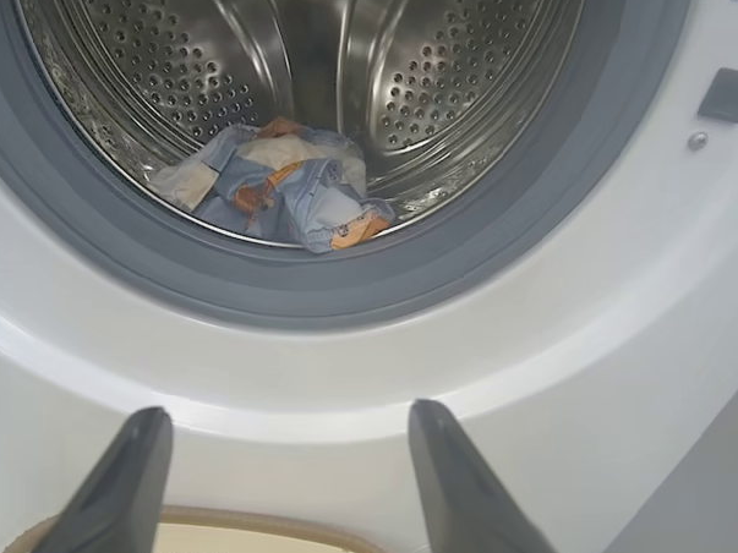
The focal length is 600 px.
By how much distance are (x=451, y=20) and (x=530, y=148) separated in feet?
0.934

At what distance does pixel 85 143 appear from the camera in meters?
0.318

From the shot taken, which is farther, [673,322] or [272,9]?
[272,9]

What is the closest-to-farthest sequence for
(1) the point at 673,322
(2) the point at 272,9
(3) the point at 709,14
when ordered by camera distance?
(3) the point at 709,14 < (1) the point at 673,322 < (2) the point at 272,9

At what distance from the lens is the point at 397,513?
407 millimetres

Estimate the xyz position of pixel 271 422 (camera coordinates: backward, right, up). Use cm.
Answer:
(-36.4, -6.0, -9.1)

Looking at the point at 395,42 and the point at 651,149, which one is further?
the point at 395,42

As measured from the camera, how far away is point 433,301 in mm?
331

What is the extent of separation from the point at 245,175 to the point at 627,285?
0.273m

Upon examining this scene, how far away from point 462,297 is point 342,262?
0.225 ft

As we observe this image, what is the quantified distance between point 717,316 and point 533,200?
0.120 metres

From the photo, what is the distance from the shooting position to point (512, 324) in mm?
340

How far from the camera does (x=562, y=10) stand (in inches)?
11.50

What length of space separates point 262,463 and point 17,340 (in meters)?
0.163

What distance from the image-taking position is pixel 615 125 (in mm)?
278

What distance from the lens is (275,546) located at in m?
0.401

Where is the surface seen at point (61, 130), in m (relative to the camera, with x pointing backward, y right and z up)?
(-0.299, -0.157, 0.075)

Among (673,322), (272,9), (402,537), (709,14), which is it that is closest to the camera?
(709,14)

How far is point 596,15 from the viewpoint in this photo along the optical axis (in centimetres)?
26.7

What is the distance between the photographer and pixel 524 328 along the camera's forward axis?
34.1cm

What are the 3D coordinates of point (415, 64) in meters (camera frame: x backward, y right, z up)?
(-0.565, 0.042, 0.191)

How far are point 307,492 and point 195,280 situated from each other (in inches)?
6.63

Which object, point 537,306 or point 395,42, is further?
point 395,42
